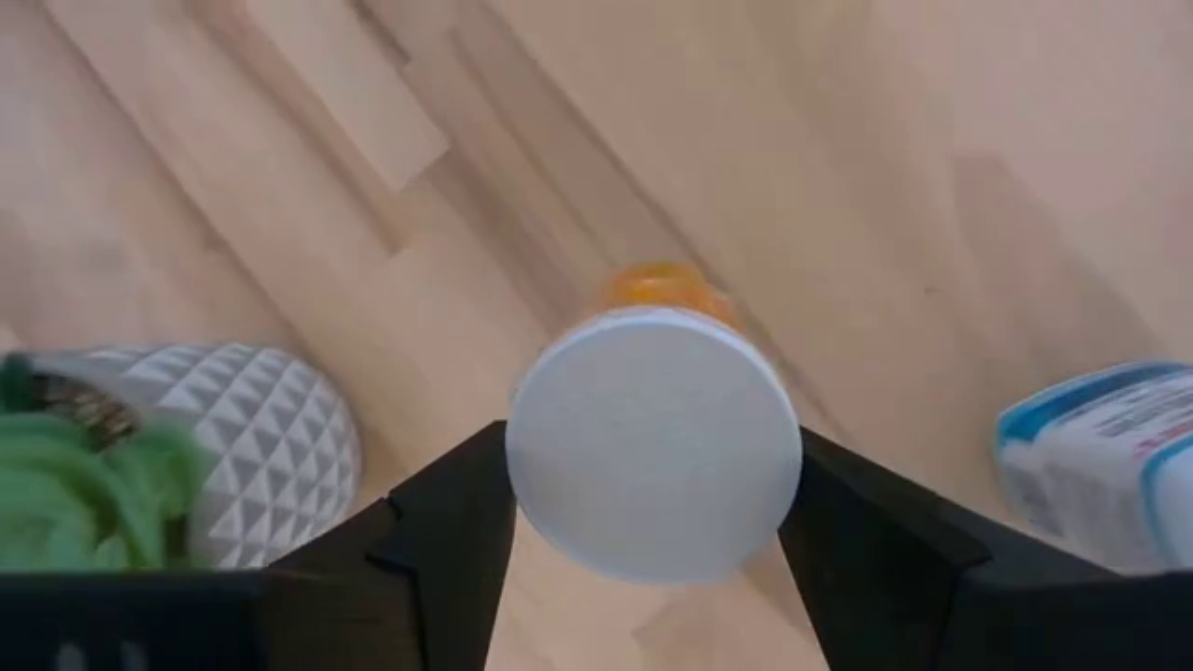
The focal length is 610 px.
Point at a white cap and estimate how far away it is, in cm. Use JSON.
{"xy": [653, 435], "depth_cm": 9.0}
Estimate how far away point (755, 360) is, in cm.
8.7
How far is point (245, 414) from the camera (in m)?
0.25
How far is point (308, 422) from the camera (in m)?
0.29
